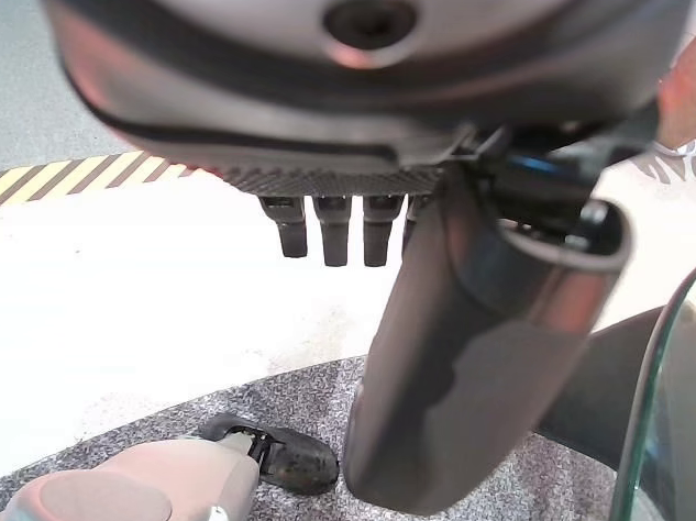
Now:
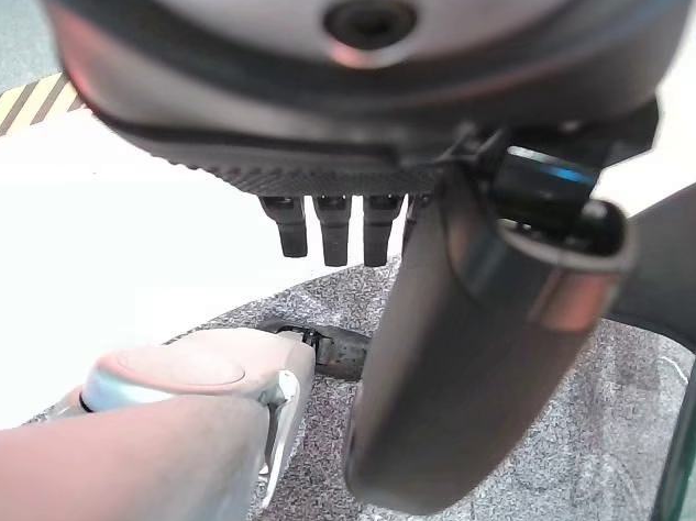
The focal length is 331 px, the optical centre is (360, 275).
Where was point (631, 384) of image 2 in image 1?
[590, 514]
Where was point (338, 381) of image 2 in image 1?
[285, 495]
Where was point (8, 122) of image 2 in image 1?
[5, 196]
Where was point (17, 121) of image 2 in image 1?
[14, 196]
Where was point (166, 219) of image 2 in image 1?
[137, 302]
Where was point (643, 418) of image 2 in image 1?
out of view
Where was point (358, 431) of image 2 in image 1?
on the gripper
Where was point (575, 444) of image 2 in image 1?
out of view
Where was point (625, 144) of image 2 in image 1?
on the gripper
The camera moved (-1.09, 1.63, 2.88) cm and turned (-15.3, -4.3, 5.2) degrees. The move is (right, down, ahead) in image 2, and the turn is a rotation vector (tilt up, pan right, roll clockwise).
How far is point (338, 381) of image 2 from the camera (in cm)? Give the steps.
Match in image 1: (285, 495)
Lens distortion: small
Without the rotation = (285, 495) rotated by (15.3, 4.3, -5.2) degrees = (332, 387)
Shift in x = 332 - 338 = -6 px, too small to triangulate
Estimated depth: about 49.6 cm
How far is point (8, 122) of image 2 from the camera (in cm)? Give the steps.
Match in image 1: (5, 196)
Lens distortion: too large to triangulate
Estimated depth: about 51.2 cm
